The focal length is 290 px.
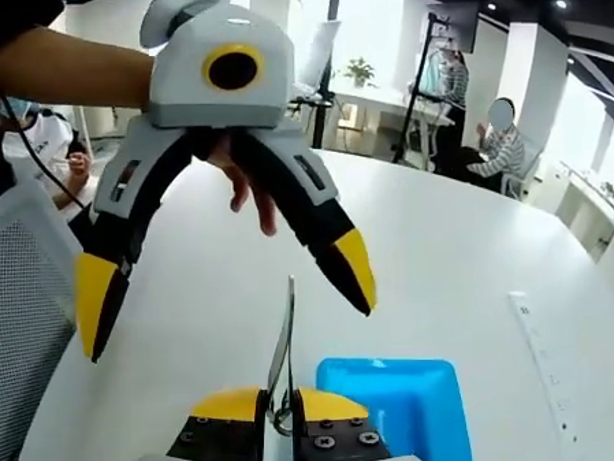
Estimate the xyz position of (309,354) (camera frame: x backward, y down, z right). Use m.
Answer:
(-0.260, 0.119, 0.004)

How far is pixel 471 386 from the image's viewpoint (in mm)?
244

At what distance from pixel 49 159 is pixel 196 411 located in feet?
3.173

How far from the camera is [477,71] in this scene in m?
3.079

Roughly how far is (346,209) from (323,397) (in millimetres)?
419

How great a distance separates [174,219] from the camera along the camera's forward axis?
0.406m

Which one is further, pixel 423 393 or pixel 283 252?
pixel 283 252

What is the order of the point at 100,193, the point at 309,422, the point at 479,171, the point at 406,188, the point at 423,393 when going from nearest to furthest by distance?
the point at 309,422 < the point at 100,193 < the point at 423,393 < the point at 406,188 < the point at 479,171

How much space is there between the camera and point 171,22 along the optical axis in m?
0.109

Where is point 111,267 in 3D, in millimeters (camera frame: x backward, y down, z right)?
(-107, 15, -87)

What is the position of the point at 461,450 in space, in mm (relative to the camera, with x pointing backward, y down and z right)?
(-149, 162, 124)

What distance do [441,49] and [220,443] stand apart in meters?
2.050

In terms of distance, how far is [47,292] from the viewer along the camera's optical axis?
0.702 feet

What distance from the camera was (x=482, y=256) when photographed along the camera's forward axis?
0.452 metres

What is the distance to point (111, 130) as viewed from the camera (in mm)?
2979

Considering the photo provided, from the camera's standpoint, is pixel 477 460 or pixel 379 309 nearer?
pixel 477 460

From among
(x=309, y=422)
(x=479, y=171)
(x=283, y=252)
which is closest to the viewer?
(x=309, y=422)

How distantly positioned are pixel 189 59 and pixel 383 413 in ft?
0.953

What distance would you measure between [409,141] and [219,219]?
227.5 centimetres

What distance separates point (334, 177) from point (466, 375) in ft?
1.494

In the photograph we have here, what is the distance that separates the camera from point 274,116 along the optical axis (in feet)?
0.520

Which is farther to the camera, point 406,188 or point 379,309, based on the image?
point 406,188

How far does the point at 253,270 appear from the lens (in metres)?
0.344
